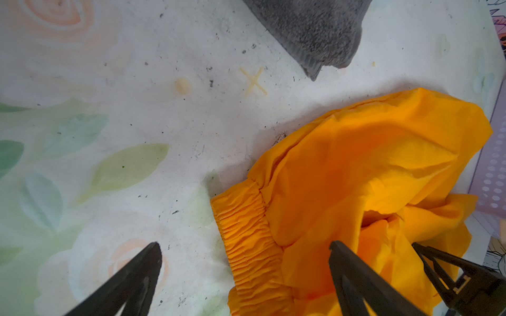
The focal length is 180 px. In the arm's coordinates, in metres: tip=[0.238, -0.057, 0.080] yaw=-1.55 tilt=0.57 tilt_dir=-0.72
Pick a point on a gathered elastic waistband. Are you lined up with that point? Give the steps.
Gathered elastic waistband: pixel (246, 218)
Going straight down, the gripper lands at: (217, 214)
Offset right in the image ≈ 0.024 m
Offset up in the image ≈ -0.005 m
Image right, in the arm's axes = (cos(yaw), sin(yaw)) = (cos(-1.55), sin(-1.55)) = (0.021, -1.000)
Image up, in the arm's axes = (-sin(yaw), cos(yaw)) = (1.000, 0.021)
Move = offset right * image right + offset up * image up = 0.024 * (0.021, -1.000) + (-0.005) * (1.000, 0.021) = (-0.004, -0.024) m
Goal = tip + move = (0.238, -0.057) + (-0.004, -0.024) = (0.234, -0.081) m
Distance to move = sqrt((-0.004)^2 + (-0.024)^2) = 0.024 m
Lined up (within 0.02 m)? 0.024 >= 0.02, so no
